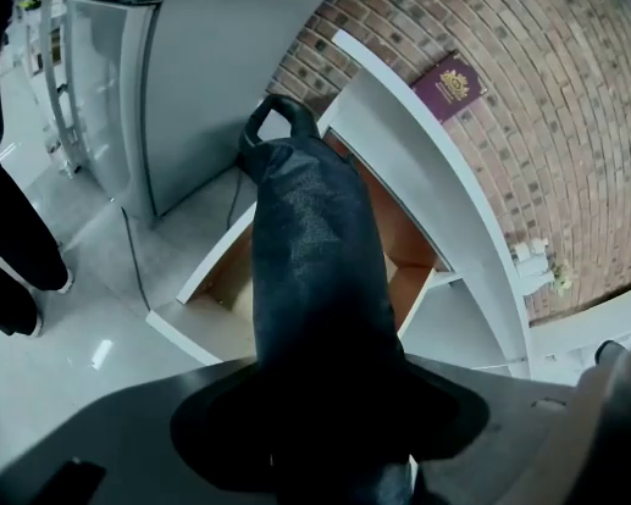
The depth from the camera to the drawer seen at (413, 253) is 30.4 centimeters.
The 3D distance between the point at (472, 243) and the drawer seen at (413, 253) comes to 10.8 centimeters.
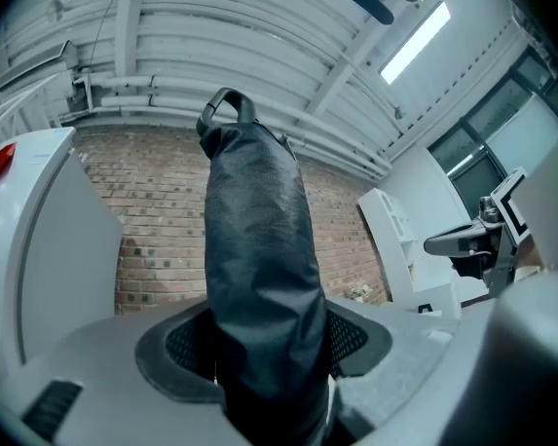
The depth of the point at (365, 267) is 130.5 centimeters.
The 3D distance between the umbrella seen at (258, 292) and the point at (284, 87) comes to 186.7 centimeters.
